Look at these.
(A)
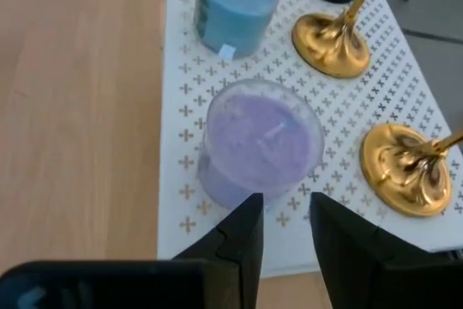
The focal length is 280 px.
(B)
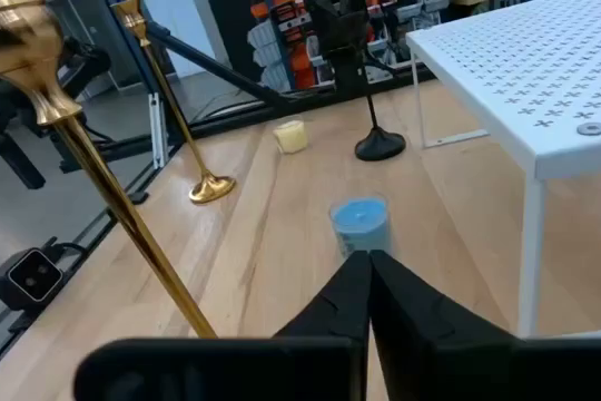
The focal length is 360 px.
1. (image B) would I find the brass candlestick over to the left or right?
left
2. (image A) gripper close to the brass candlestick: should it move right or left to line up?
right
